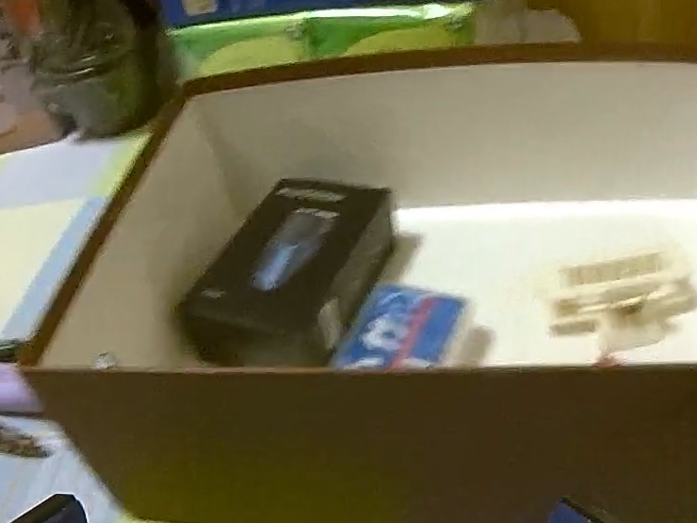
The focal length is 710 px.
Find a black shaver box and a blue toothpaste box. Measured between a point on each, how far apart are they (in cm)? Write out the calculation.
Black shaver box: at (292, 266), depth ≈ 39.0 cm
Blue toothpaste box: at (400, 332), depth ≈ 35.9 cm
Difference in the image plane ≈ 6.7 cm
Depth difference = 39.0 − 35.9 = 3.1 cm
Distance = √(difference in the image plane² + depth difference²) = √(6.7² + 3.1²) = 7.4 cm
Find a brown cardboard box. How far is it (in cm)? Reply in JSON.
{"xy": [414, 445], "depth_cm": 25.5}
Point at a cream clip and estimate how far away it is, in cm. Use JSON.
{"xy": [622, 289], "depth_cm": 35.1}
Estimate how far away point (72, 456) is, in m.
0.389
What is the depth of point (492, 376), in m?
0.221
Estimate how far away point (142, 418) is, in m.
0.273
